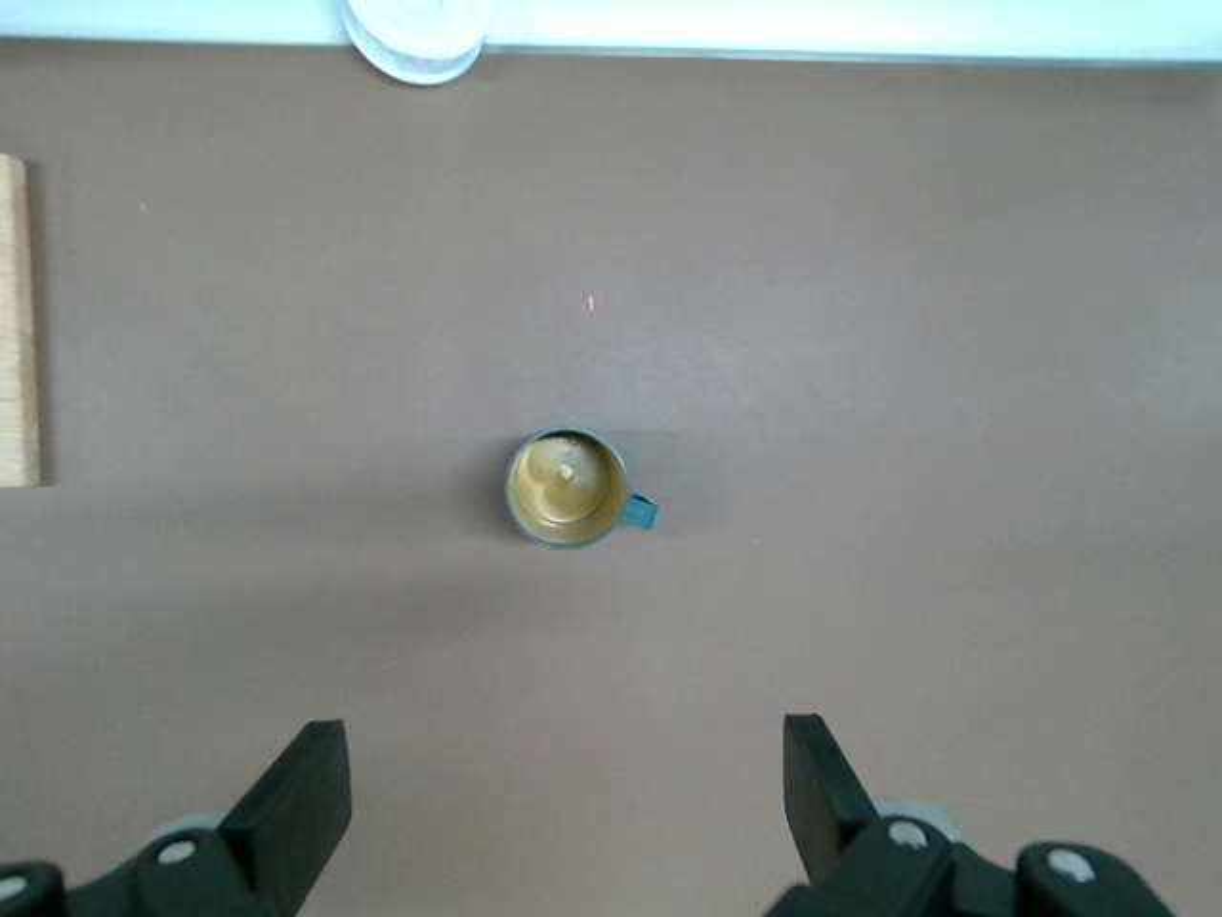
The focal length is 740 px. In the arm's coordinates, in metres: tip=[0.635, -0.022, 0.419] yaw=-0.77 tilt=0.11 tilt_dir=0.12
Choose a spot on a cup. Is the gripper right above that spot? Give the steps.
Cup: at (568, 488)
Spot straight below the gripper: (562, 520)
Offset right in the picture ≈ 0.005 m
Offset up in the picture ≈ 0.026 m
Picture right, in the arm's axes = (cos(yaw), sin(yaw)) = (cos(-0.77), sin(-0.77)) = (0.718, -0.696)
Picture up, in the arm's axes = (-sin(yaw), cos(yaw)) = (0.696, 0.718)
Move = offset right · picture right + offset up · picture up = 0.005 · (0.718, -0.696) + 0.026 · (0.696, 0.718) = (0.022, 0.015) m
New position = tip + move = (0.635, -0.022) + (0.022, 0.015) = (0.657, -0.007) m
Distance to move = √(0.022² + 0.015²) = 0.027 m
Lined up (within 0.02 m)? 0.027 ≥ 0.02, so no
